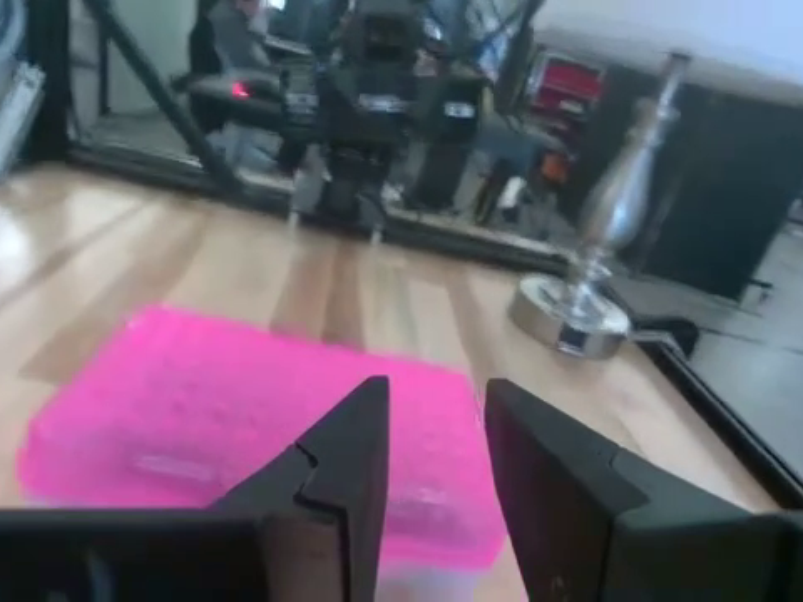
<question>If the gripper moves 30 cm in the direction it points, is it still short of the box at (221, 417), or not? Format: JSON</question>
<answer>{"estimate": false}</answer>
<question>wrist view, how much up or down to line the jaws with the box at (221, 417) in centimeters? Format: JSON Count down as positive.</question>
<answer>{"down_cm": 8.0}</answer>
<question>Q: lateral offset of the box at (221, 417) from the end effector's fingertips. Give it in centimeters. Format: JSON Use signs: + is right.</question>
<answer>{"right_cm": -8.7}</answer>
